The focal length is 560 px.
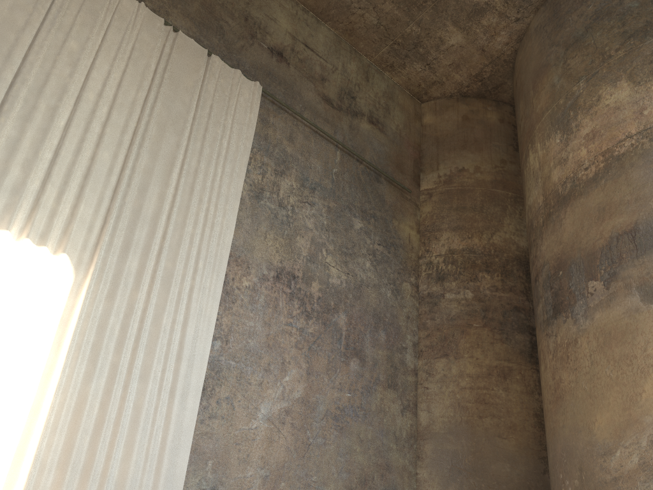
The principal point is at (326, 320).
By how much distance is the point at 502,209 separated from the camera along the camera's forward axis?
36.1ft

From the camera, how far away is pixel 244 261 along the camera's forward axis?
797 cm

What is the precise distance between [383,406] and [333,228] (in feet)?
10.0

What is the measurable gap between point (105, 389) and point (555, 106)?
816 centimetres

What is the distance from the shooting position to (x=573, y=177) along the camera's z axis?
837 cm

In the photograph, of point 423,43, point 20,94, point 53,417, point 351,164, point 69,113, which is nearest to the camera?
point 53,417

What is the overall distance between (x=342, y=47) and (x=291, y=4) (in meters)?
1.29

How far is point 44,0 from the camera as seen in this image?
6.97 meters

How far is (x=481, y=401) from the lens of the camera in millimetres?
9165

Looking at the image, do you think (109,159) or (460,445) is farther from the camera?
(460,445)

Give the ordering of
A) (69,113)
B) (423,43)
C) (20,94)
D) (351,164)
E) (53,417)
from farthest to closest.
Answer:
1. (423,43)
2. (351,164)
3. (69,113)
4. (20,94)
5. (53,417)

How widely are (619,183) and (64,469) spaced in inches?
300

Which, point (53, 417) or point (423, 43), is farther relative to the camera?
point (423, 43)

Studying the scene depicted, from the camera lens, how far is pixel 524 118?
34.2 ft

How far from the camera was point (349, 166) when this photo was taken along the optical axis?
33.6 ft

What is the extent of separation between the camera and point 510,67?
459 inches

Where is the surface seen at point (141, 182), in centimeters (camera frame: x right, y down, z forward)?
(-234, -176, 710)

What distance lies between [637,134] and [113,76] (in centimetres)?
706

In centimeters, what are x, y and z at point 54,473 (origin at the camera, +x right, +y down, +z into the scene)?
(-264, 148, 544)

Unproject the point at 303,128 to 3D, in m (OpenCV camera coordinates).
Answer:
(-0.40, -3.33, 9.71)

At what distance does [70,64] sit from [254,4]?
4.25 m

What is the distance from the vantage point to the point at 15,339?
558 cm

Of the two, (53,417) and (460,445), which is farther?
(460,445)
